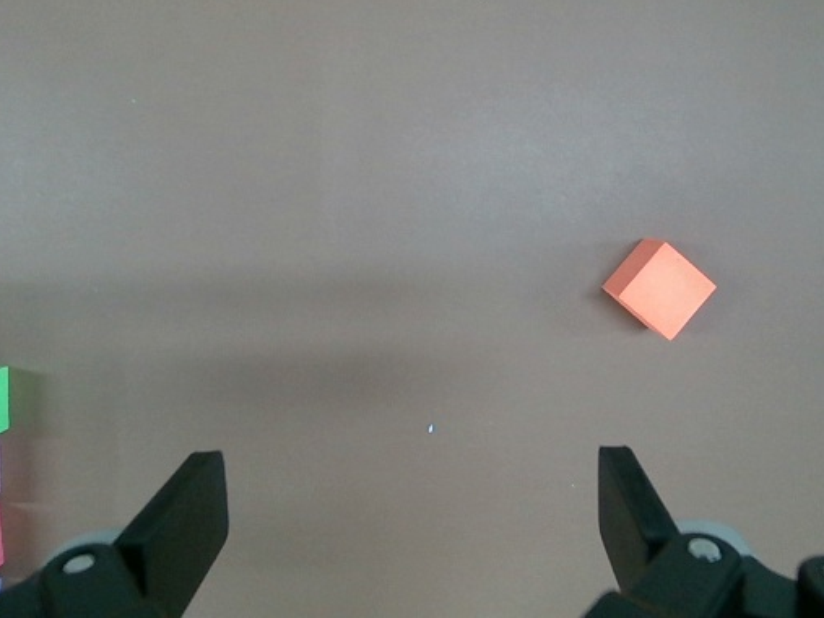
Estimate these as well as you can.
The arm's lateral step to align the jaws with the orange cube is 18.7 cm to the right.
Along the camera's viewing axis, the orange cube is 52.7 cm out.
